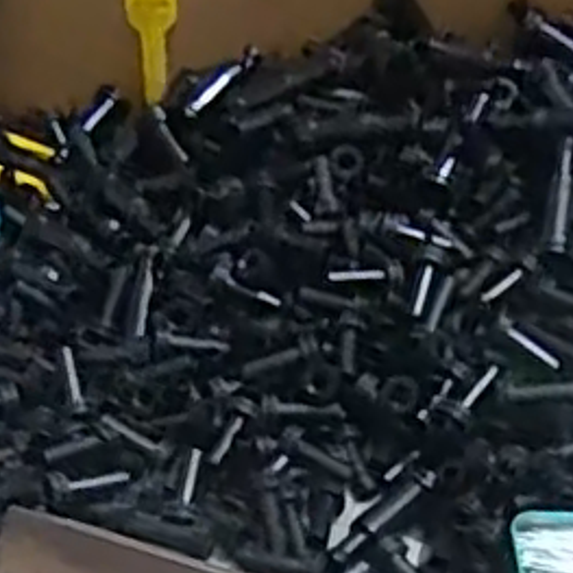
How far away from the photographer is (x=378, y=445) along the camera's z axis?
0.582 metres

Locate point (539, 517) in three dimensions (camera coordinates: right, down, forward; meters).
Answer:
(0.110, 0.100, 0.522)

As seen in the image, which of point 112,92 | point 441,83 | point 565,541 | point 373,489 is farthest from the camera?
point 112,92

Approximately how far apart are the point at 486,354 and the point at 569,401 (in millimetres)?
47

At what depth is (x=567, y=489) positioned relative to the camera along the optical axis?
1.775ft

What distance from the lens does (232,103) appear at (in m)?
0.731

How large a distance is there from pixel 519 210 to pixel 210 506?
0.235 metres

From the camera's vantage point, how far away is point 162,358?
596 mm

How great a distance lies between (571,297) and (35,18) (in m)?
0.401

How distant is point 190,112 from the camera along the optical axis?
0.740 metres

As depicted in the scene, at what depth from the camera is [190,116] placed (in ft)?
2.418

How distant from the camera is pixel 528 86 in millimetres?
723

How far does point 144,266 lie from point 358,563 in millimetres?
212

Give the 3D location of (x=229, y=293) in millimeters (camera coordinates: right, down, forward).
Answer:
(-29, 4, 632)

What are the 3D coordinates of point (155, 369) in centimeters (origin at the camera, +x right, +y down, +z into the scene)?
(-6.4, 4.1, 59.2)

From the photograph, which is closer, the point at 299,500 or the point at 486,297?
the point at 299,500

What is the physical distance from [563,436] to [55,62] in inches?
17.32

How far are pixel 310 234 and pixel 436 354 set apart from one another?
0.336 ft

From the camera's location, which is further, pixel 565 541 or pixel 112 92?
pixel 112 92

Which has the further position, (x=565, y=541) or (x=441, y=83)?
(x=441, y=83)

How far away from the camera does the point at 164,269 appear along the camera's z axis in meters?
0.653

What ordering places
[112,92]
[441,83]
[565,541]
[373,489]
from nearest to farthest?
[565,541]
[373,489]
[441,83]
[112,92]

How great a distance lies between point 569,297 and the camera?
624mm
